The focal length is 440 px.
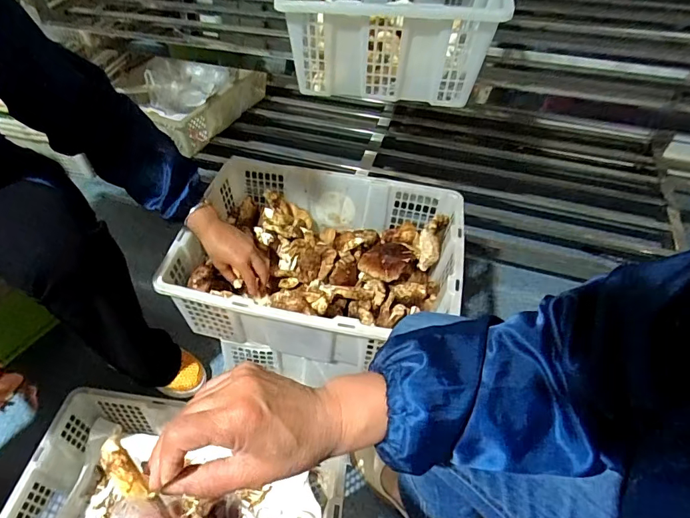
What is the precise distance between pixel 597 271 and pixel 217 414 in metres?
1.105

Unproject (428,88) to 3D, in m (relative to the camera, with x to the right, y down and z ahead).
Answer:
(0.140, -0.288, 0.761)

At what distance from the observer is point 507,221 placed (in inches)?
50.55

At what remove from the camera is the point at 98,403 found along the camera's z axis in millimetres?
738

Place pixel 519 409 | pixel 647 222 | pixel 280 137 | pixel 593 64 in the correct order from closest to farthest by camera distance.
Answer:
pixel 519 409 < pixel 593 64 < pixel 647 222 < pixel 280 137

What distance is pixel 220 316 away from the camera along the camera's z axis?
0.724 m

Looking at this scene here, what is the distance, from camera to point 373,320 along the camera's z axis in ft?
2.460

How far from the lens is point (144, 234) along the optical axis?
115.0 centimetres

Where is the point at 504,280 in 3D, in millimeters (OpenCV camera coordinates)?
(401, 55, 1165)

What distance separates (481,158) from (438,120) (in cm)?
20.3

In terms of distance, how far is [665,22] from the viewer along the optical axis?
115.1 cm

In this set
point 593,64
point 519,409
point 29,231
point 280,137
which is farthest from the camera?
point 280,137

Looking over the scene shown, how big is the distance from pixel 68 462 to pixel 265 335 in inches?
15.82

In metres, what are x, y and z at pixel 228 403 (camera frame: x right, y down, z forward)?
(-0.078, 0.097, 0.286)

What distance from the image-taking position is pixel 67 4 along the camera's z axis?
3.514 ft

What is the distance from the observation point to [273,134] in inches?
58.32

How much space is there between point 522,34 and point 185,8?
0.845 m

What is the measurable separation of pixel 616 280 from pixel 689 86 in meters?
0.796

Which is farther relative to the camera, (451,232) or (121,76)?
(121,76)

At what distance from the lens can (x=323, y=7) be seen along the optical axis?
2.097 ft

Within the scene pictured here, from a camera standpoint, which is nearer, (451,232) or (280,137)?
(451,232)

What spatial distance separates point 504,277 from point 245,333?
2.350ft

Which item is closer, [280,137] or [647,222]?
[647,222]
